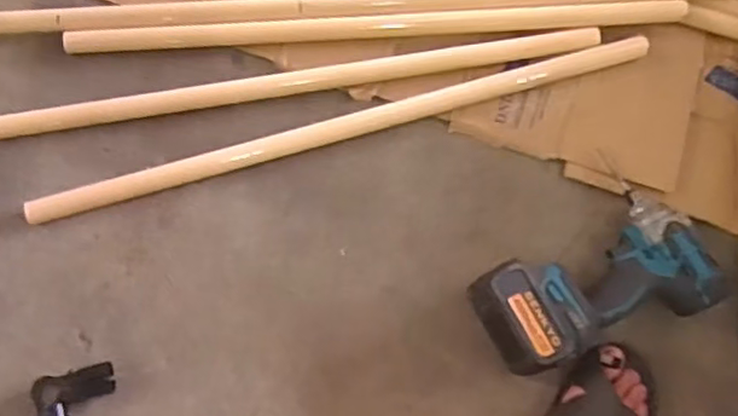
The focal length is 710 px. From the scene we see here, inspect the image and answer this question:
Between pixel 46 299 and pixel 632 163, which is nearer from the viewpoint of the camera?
pixel 46 299

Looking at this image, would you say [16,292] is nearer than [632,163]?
Yes

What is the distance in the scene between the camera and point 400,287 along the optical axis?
0.817 m

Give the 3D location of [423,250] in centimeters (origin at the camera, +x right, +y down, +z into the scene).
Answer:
(6.1, 4.8, 83.6)

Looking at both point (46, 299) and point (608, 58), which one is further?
point (608, 58)

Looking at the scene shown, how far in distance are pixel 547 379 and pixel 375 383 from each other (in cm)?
18.6

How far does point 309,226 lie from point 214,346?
17.1 centimetres

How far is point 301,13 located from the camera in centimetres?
86.5

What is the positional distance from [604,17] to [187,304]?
603 millimetres

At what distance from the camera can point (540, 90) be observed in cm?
89.2

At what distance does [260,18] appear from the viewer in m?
0.870

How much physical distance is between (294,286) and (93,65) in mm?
371

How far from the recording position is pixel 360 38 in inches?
34.64

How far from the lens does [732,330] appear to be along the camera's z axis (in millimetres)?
837

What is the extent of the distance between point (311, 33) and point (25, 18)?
1.142ft

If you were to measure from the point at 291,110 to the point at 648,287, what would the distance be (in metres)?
0.443

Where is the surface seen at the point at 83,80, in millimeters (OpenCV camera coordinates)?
(-351, -157, 843)

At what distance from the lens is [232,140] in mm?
840

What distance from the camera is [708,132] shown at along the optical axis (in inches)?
35.34

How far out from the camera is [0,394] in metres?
0.736

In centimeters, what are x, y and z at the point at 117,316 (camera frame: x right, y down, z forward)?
(-27.9, 11.9, 77.8)
